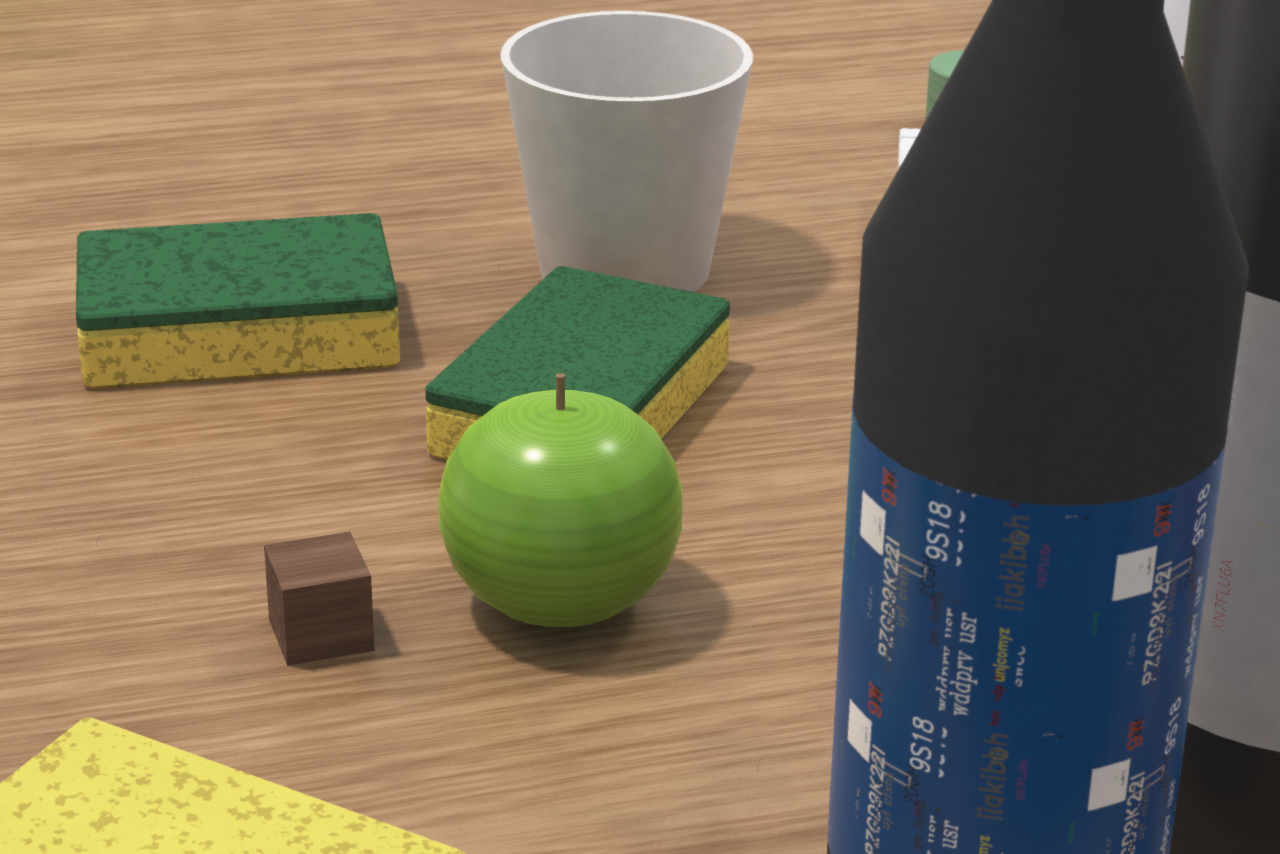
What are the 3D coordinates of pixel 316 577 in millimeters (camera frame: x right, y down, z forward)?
(-88, 41, 711)

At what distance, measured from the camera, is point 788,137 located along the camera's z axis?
1.05 m

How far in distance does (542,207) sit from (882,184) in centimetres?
16.6

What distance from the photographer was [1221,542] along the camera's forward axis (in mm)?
604

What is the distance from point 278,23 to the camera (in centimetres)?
116.1

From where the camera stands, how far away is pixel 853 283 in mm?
934

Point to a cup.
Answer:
(626, 153)

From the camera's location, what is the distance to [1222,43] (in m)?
0.56

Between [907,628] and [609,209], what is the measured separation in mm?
385

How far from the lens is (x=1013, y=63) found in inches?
19.09

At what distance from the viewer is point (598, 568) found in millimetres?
704

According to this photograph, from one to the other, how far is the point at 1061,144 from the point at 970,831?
0.489 ft

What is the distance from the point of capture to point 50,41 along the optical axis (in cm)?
113.8

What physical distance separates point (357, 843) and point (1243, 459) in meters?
0.22

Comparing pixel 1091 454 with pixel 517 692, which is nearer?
pixel 1091 454

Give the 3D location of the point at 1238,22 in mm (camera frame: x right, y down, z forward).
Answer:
(127, -86, 555)

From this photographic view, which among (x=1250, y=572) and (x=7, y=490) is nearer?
(x=1250, y=572)

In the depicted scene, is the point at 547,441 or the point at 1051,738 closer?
the point at 1051,738
